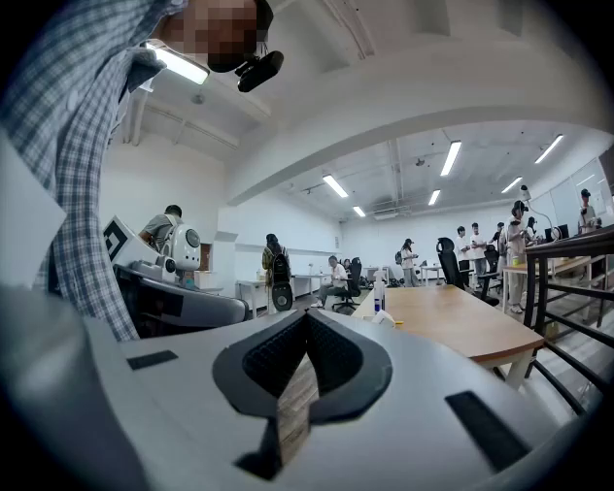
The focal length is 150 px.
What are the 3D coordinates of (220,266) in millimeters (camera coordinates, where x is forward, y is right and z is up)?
(2359, -1525, -374)

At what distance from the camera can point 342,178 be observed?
142.89 inches

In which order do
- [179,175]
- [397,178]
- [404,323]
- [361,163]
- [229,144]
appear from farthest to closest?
[397,178], [361,163], [229,144], [179,175], [404,323]

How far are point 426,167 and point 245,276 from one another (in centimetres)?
564.1

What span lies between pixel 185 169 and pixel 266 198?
1902 millimetres

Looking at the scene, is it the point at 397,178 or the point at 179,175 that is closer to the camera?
the point at 179,175

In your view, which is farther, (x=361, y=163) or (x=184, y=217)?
(x=361, y=163)

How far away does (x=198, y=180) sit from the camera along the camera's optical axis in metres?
2.088

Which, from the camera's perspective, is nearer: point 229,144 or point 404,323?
point 404,323

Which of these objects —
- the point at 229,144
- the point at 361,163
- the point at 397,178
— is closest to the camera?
the point at 229,144

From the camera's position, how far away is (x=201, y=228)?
214.4cm

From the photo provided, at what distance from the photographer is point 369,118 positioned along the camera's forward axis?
1.011 metres

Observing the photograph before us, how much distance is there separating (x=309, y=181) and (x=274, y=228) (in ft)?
5.589

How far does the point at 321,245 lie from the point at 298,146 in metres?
3.939

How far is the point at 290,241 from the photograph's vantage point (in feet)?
13.254

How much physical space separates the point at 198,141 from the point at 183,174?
68.0 cm

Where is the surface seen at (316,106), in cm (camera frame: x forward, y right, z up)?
(136.6, 10.8, 169.2)

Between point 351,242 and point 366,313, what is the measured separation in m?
5.784

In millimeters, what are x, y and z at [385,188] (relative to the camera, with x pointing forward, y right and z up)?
(4445, 2663, 1927)

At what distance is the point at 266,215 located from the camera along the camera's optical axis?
11.248 feet

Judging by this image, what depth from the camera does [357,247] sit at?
617.5 cm

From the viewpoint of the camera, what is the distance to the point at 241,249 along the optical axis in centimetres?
284.3

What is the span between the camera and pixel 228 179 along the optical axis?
2.395m
